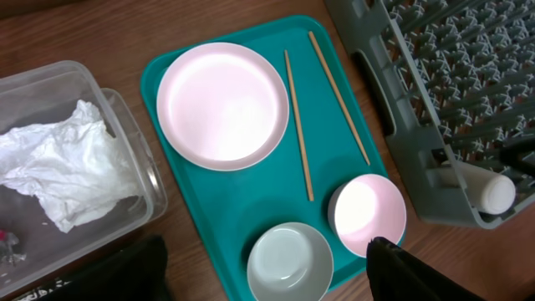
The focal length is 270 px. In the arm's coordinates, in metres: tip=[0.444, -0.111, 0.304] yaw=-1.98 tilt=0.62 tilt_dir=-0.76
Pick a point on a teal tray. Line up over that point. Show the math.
Teal tray: at (253, 199)
Going straight down, the gripper lands at: (215, 198)
Gap right in the picture ≈ 0.056 m
Gap up in the picture ≈ -0.001 m
Picture right, in the arm's axes = (cos(yaw), sin(yaw)) = (cos(-1.98), sin(-1.98)) = (-0.398, -0.917)
Picture up, in the arm's axes = (-sin(yaw), cos(yaw)) = (0.917, -0.398)
Move = gap right × picture right + gap up × picture up = 0.056 × (-0.398, -0.917) + (-0.001) × (0.917, -0.398) = (-0.023, -0.051) m
Goal = tip + move = (0.444, -0.111) + (-0.023, -0.051) = (0.421, -0.162) m
Distance to move = √((-0.023)² + (-0.051)²) = 0.056 m
Lined up before the move (within 0.02 m)? 0.056 ≥ 0.02, so no
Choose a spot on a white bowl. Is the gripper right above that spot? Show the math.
White bowl: at (290, 267)
Going straight down, the gripper lands at: (215, 198)
Gap right in the picture ≈ 0.112 m
Gap up in the picture ≈ -0.100 m
Picture right, in the arm's axes = (cos(yaw), sin(yaw)) = (cos(-1.98), sin(-1.98)) = (-0.398, -0.917)
Picture up, in the arm's axes = (-sin(yaw), cos(yaw)) = (0.917, -0.398)
Move = gap right × picture right + gap up × picture up = 0.112 × (-0.398, -0.917) + (-0.100) × (0.917, -0.398) = (-0.136, -0.063) m
Goal = tip + move = (0.444, -0.111) + (-0.136, -0.063) = (0.308, -0.174) m
Distance to move = √((-0.136)² + (-0.063)²) = 0.150 m
Lined up (within 0.02 m)? 0.150 ≥ 0.02, so no
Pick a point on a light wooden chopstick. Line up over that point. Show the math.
Light wooden chopstick: at (311, 33)
Going straight down, the gripper lands at: (215, 198)
Gap right in the picture ≈ 0.147 m
Gap up in the picture ≈ 0.269 m
Picture right, in the arm's axes = (cos(yaw), sin(yaw)) = (cos(-1.98), sin(-1.98)) = (-0.398, -0.917)
Picture up, in the arm's axes = (-sin(yaw), cos(yaw)) = (0.917, -0.398)
Move = gap right × picture right + gap up × picture up = 0.147 × (-0.398, -0.917) + 0.269 × (0.917, -0.398) = (0.188, -0.242) m
Goal = tip + move = (0.444, -0.111) + (0.188, -0.242) = (0.632, -0.353) m
Distance to move = √(0.188² + (-0.242)²) = 0.306 m
Lined up before the move (within 0.02 m)? 0.306 ≥ 0.02, so no
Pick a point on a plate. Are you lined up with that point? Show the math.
Plate: at (223, 105)
Going straight down, the gripper lands at: (215, 198)
Gap right in the picture ≈ 0.007 m
Gap up in the picture ≈ 0.136 m
Picture right, in the arm's axes = (cos(yaw), sin(yaw)) = (cos(-1.98), sin(-1.98)) = (-0.398, -0.917)
Picture up, in the arm's axes = (-sin(yaw), cos(yaw)) = (0.917, -0.398)
Move = gap right × picture right + gap up × picture up = 0.007 × (-0.398, -0.917) + 0.136 × (0.917, -0.398) = (0.122, -0.061) m
Goal = tip + move = (0.444, -0.111) + (0.122, -0.061) = (0.566, -0.172) m
Distance to move = √(0.122² + (-0.061)²) = 0.136 m
Lined up (within 0.02 m)? 0.136 ≥ 0.02, so no
